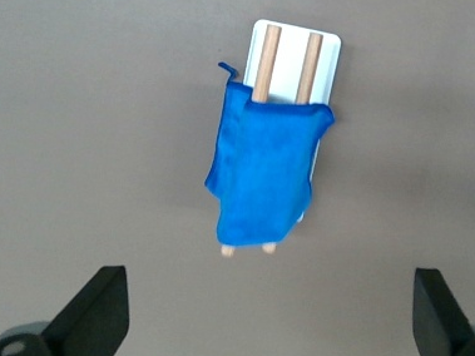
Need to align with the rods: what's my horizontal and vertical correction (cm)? left: 2.2, then up: 8.1
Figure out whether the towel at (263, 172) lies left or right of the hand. left
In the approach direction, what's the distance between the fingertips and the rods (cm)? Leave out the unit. 31.4
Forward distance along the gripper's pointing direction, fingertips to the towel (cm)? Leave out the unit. 32.8
